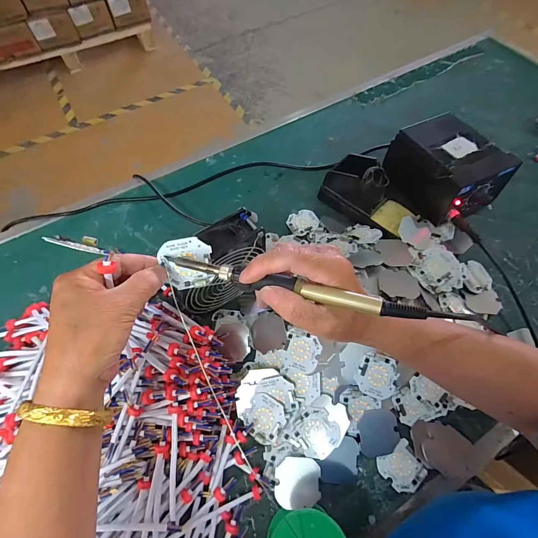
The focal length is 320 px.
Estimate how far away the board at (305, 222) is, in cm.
49.7
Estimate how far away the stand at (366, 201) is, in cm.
48.0
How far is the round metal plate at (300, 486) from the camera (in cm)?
34.0
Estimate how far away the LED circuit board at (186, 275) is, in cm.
28.6
